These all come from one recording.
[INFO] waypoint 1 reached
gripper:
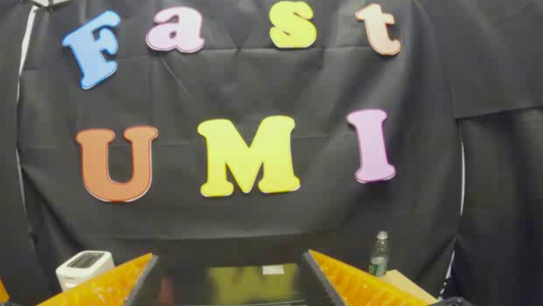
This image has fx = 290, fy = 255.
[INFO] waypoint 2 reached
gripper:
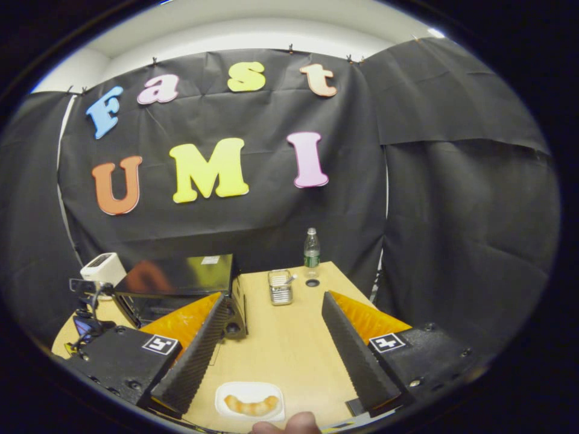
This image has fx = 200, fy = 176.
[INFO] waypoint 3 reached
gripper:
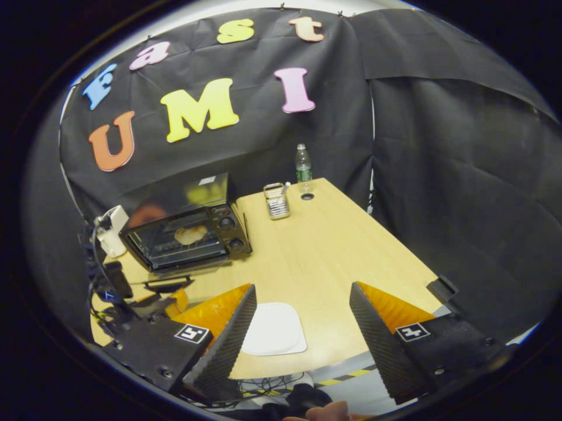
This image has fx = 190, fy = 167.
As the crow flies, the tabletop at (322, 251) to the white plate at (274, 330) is 265 mm.
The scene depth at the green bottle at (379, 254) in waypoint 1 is 820 mm.
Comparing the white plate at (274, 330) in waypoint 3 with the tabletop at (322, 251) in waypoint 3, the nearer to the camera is the white plate.
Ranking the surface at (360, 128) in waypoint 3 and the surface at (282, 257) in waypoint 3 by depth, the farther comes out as the surface at (360, 128) in waypoint 3.
